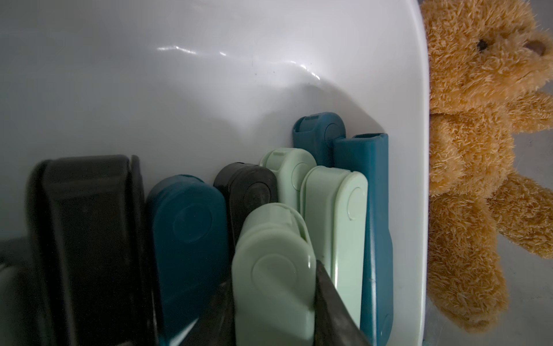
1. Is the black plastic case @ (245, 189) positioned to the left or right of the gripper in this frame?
Left.
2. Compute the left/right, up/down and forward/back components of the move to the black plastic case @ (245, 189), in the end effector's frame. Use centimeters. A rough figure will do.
Left 1 centimeter, up 4 centimeters and forward 2 centimeters.
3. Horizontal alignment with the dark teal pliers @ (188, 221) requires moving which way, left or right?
Left.
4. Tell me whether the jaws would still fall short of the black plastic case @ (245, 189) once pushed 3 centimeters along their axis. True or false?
False.
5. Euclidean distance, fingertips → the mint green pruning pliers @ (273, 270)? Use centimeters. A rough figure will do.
About 3 centimeters.
